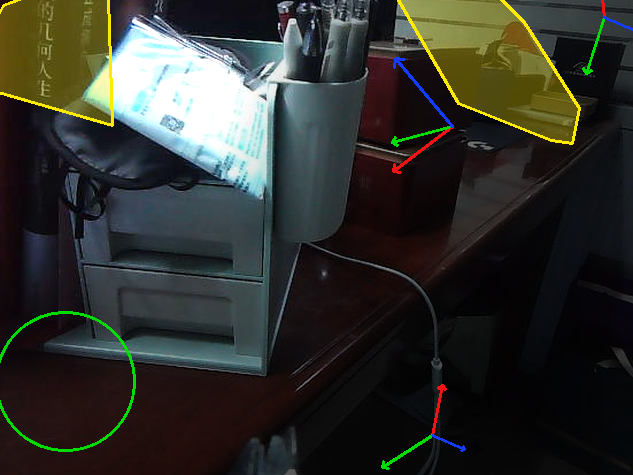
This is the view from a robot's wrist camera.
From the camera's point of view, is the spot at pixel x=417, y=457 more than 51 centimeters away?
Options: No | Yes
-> Yes
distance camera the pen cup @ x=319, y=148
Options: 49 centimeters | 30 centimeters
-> 30 centimeters
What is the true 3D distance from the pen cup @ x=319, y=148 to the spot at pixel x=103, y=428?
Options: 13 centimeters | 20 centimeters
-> 20 centimeters
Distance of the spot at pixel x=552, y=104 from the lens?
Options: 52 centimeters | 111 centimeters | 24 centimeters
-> 111 centimeters
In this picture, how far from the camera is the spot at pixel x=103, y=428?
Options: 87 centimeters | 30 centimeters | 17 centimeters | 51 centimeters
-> 30 centimeters
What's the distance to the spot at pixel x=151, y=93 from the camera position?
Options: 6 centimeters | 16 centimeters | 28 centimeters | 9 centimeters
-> 28 centimeters
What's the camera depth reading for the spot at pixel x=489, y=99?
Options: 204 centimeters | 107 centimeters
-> 107 centimeters
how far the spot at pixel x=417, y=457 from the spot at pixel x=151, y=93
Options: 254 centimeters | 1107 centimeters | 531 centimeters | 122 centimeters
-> 122 centimeters
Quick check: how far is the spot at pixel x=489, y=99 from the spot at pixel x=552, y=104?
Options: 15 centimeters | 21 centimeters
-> 15 centimeters
